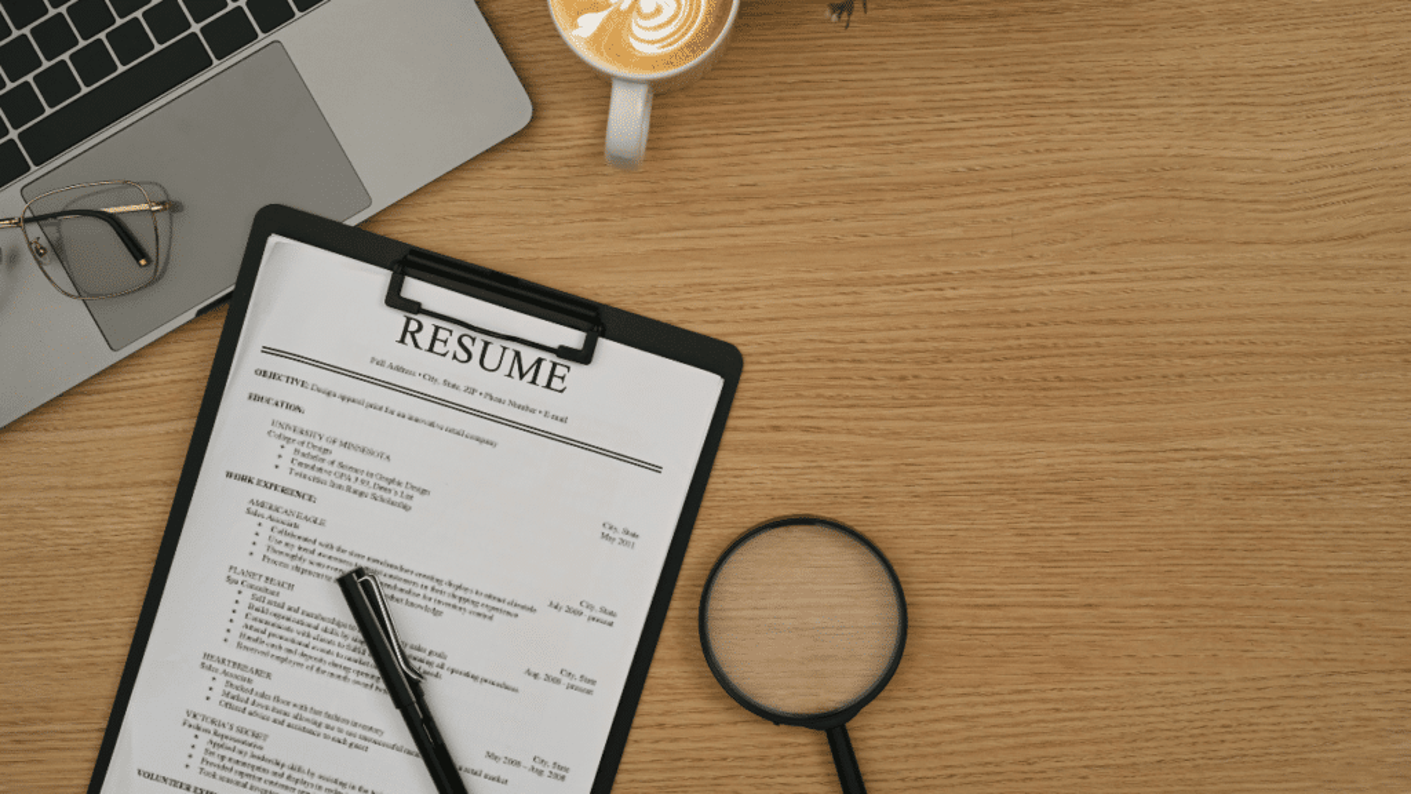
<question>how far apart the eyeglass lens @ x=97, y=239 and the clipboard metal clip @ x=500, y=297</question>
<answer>0.175m</answer>
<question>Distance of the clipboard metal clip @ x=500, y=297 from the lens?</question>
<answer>It's roughly 0.452m from the lens.</answer>
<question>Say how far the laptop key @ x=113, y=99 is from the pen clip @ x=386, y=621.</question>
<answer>Somewhere around 0.252m.</answer>
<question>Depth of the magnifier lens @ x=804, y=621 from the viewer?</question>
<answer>Maybe 0.450m.</answer>
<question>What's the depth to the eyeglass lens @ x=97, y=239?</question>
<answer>0.447m, roughly.</answer>
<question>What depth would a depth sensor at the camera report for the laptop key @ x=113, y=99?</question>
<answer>About 0.443m.</answer>
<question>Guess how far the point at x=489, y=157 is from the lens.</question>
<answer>That's 0.460m.</answer>
